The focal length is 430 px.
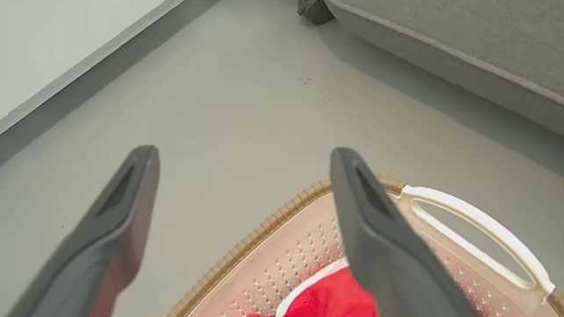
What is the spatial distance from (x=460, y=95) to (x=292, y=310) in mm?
370

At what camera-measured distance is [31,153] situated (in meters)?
0.620

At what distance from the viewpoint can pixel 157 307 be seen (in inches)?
18.64

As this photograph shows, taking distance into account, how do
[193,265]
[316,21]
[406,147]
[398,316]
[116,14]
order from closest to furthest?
[398,316] < [193,265] < [406,147] < [116,14] < [316,21]

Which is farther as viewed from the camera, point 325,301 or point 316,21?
point 316,21

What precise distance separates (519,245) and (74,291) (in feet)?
0.990

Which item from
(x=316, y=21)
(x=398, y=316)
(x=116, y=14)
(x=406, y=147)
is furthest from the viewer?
(x=316, y=21)

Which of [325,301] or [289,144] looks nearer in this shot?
[325,301]

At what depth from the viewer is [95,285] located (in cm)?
7.0

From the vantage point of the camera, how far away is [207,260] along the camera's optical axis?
0.498 meters

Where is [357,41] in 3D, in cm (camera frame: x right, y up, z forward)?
(11.5, 17.8, 66.4)

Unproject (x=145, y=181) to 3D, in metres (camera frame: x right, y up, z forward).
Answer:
(-0.030, -0.005, 0.094)

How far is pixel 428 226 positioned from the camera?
35.4 centimetres

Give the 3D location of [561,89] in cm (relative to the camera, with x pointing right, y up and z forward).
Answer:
(25.9, 6.5, 42.3)

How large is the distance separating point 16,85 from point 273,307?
0.455 metres

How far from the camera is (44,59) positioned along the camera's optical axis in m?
0.565

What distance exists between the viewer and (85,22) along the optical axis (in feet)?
1.915

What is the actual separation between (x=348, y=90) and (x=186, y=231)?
0.293 metres

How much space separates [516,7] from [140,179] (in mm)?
407

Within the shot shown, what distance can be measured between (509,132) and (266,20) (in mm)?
396

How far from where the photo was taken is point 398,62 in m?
0.630

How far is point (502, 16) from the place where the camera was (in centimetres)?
40.9
